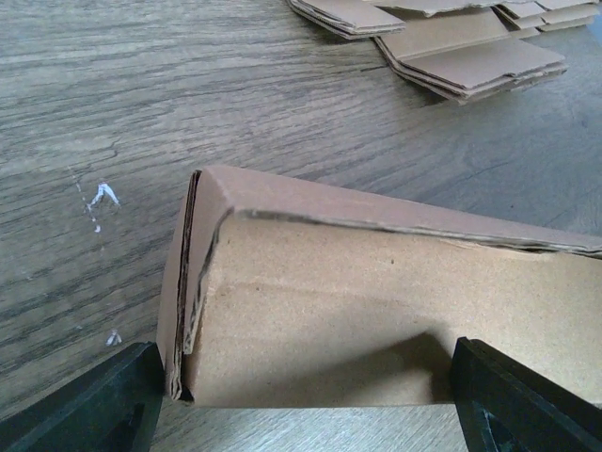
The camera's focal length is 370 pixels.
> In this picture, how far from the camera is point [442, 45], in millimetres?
approx. 309mm
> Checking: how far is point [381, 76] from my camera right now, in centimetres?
approx. 27.2cm
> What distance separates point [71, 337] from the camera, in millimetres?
approx. 141mm
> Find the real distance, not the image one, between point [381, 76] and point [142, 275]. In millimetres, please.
approx. 216mm
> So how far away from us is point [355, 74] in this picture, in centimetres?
approx. 26.1cm
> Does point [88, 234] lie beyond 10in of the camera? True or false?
false
